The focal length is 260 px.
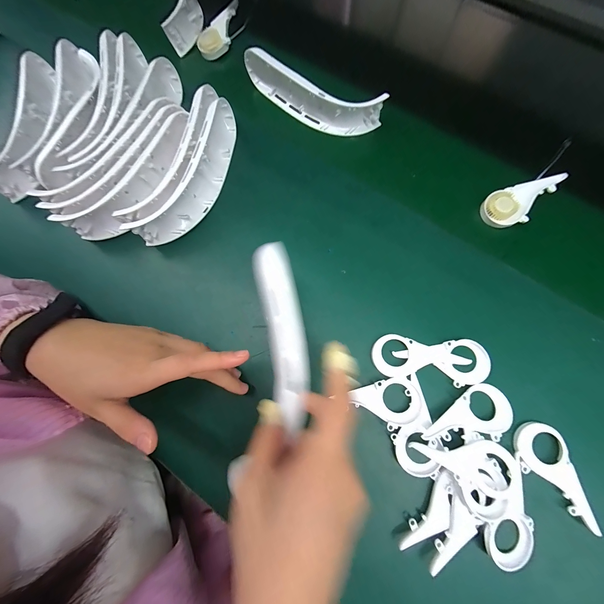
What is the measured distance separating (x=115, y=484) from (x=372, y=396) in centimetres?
23.2

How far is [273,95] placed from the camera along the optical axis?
1.255 ft

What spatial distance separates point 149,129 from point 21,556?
0.383 m

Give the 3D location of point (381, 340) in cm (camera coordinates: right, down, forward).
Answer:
(8.6, 4.2, 28.2)

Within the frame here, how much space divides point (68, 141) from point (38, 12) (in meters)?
0.450

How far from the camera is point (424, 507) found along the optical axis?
0.810 feet

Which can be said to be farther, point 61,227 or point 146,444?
point 61,227

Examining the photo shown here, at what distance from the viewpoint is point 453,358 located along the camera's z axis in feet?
0.894

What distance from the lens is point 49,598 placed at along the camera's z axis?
0.144 m

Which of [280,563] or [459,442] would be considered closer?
[280,563]

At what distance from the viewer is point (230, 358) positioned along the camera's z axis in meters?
0.209

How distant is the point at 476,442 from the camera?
0.247 meters

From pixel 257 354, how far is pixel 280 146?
279mm

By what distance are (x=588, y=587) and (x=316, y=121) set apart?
57.4 cm

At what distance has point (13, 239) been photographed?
21.36 inches

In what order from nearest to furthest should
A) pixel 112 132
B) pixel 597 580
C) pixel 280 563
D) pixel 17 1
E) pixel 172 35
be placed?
pixel 280 563 < pixel 597 580 < pixel 112 132 < pixel 172 35 < pixel 17 1

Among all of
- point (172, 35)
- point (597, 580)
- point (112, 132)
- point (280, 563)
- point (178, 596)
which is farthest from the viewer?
point (172, 35)

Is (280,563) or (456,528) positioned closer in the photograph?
(280,563)

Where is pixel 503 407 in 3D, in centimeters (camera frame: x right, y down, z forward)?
(20.1, 10.5, 26.1)

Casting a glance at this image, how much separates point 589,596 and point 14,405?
1.622 feet

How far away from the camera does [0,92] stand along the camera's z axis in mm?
394

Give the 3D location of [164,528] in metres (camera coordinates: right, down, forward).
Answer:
(-0.116, 0.190, 0.220)

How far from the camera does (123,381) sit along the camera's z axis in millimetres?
196
